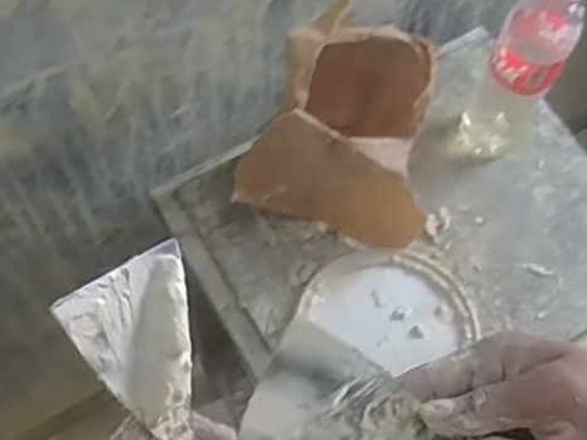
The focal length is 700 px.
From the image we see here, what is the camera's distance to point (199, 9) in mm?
711

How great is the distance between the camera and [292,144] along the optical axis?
2.119 ft

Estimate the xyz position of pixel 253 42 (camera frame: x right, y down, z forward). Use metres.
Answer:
(-0.045, -0.192, 0.800)

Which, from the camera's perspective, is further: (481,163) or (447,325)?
(481,163)

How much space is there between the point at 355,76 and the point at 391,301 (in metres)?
0.221

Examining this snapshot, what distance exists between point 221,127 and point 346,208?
0.263 m

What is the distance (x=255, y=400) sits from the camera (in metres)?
0.328

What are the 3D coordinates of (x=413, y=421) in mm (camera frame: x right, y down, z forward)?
(56, 94, 316)

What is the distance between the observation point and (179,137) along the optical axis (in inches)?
34.06

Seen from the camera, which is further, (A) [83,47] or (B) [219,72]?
(B) [219,72]

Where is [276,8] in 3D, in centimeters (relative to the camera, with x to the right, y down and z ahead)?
(-1.9, -22.4, 78.2)

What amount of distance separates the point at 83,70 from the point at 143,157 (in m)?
0.184

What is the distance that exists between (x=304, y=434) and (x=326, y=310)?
0.372 metres

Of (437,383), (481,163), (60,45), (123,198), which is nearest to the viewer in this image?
(437,383)

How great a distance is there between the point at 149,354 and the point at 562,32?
0.508 metres

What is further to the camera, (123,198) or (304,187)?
(123,198)

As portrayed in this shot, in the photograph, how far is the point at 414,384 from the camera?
0.330 metres

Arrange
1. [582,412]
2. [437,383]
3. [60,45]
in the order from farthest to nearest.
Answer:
1. [60,45]
2. [437,383]
3. [582,412]

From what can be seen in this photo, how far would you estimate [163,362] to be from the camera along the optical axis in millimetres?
308

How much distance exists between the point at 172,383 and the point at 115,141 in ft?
1.747

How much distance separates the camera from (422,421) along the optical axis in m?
0.314

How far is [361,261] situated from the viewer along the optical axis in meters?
0.714

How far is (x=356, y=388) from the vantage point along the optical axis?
329 mm
